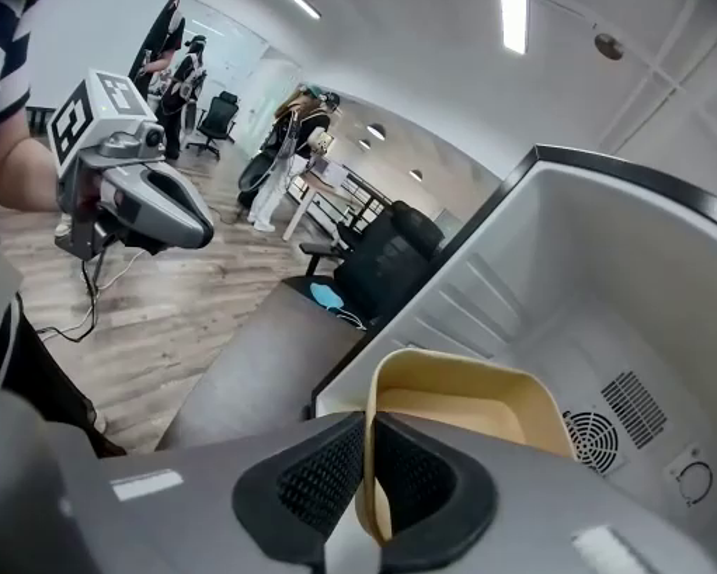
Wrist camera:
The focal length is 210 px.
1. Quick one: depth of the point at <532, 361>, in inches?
9.7 in
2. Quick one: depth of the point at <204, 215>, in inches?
6.2 in
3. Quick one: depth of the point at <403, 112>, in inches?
104.1 in
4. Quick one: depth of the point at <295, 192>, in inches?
151.4 in
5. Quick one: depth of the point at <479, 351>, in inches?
10.7 in
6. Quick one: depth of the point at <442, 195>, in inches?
156.8 in
